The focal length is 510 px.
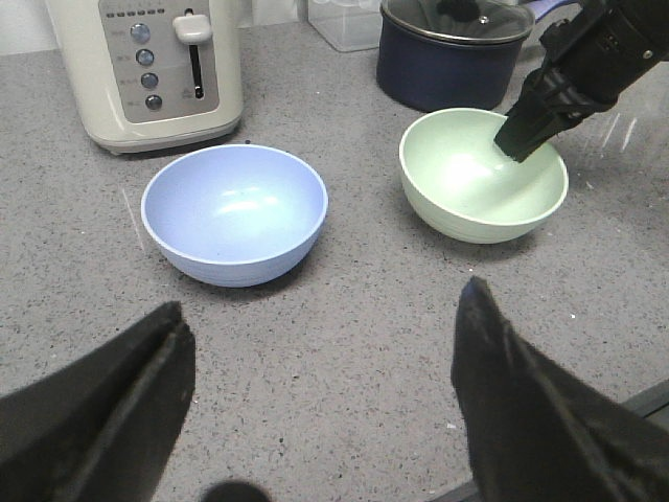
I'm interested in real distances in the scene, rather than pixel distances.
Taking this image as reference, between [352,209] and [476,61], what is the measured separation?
0.218m

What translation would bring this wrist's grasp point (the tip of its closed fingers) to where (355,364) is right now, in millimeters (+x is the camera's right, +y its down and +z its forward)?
(15, 57, 231)

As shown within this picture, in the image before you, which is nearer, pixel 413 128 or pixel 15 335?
pixel 15 335

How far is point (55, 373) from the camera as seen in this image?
0.257 ft

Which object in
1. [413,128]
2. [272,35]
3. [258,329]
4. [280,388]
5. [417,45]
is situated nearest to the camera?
[280,388]

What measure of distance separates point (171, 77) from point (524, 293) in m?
0.339

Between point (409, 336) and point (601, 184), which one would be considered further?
point (601, 184)

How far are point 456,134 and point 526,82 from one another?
76mm

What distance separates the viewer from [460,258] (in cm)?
42.3

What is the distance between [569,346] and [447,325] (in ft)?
0.279

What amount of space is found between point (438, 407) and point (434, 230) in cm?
16.4

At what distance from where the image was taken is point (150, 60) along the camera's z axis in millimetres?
424

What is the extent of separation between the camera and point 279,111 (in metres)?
0.572

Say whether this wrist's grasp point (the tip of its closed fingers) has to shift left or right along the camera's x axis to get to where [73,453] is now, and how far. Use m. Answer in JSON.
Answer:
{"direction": "left", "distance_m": 0.031}

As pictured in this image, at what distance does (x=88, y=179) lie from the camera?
46.8 centimetres

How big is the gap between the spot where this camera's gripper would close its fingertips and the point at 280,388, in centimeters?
22.9

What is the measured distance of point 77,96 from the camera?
1.479ft

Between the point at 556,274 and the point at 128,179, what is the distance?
0.379 metres

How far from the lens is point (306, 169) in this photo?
41.0 centimetres

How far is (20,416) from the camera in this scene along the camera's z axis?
0.064 m

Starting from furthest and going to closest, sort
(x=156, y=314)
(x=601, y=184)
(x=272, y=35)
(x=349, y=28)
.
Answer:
(x=272, y=35) → (x=349, y=28) → (x=601, y=184) → (x=156, y=314)

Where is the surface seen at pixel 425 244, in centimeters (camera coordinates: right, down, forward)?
(7.6, 1.2, 43.3)

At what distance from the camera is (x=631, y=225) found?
1.526 ft

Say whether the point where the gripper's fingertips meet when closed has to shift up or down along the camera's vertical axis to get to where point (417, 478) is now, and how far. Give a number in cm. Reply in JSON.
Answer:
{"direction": "down", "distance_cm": 10.9}

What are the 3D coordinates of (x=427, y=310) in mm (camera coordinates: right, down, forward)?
(68, 60, 383)

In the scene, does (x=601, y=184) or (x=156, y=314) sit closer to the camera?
(x=156, y=314)

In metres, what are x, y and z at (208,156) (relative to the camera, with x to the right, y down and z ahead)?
(-0.103, -0.060, 0.420)
